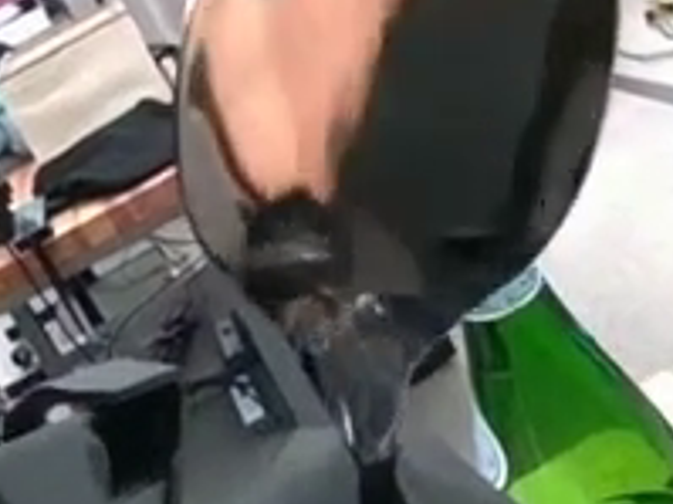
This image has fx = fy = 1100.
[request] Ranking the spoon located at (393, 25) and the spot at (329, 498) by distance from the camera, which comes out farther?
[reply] I think the spoon located at (393, 25).
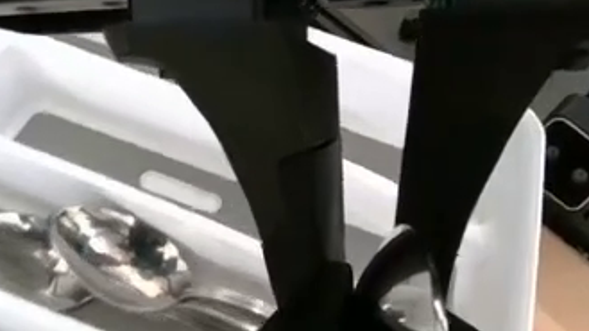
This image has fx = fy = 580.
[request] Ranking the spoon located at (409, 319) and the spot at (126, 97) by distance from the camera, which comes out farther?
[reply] I think the spot at (126, 97).
